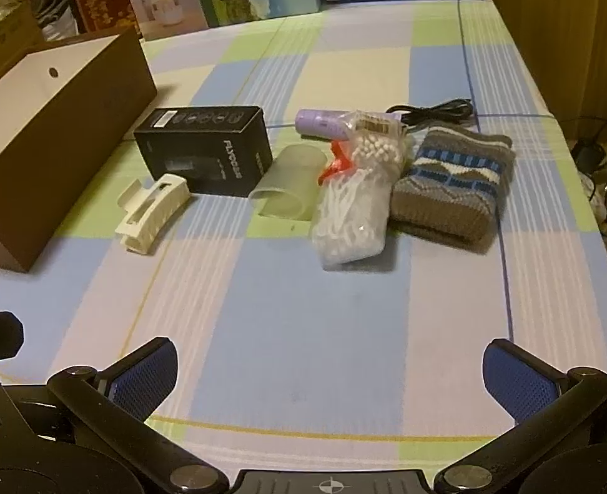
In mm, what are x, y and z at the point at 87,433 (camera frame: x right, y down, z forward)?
(-38, 32, 71)

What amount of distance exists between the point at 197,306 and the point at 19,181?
0.784 feet

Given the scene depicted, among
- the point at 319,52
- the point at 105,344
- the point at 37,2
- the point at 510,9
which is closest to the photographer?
the point at 105,344

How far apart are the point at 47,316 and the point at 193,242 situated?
16.3 centimetres

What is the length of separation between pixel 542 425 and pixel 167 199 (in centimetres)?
41.6

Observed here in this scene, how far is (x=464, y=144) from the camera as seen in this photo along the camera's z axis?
1.317 ft

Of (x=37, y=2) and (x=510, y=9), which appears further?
(x=37, y=2)

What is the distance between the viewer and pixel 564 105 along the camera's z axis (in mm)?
907

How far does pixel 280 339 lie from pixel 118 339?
14.0 cm

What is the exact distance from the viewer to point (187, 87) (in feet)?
2.075

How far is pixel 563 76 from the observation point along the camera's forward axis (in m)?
0.854

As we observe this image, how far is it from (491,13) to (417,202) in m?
0.470

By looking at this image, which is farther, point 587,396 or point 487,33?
point 487,33

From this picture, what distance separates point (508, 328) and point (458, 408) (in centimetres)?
7.1

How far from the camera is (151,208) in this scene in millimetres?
425

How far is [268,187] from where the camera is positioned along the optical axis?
16.29 inches

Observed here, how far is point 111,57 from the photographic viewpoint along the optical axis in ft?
1.720

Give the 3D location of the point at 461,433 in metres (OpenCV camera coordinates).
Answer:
(0.097, 0.117, 0.264)

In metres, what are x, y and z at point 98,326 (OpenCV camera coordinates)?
(-0.180, 0.070, 0.378)

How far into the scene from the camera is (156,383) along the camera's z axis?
0.384 ft

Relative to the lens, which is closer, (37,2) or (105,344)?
(105,344)

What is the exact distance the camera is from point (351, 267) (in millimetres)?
370

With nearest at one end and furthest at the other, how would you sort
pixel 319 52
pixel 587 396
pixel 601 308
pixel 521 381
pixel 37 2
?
pixel 587 396 → pixel 521 381 → pixel 601 308 → pixel 319 52 → pixel 37 2
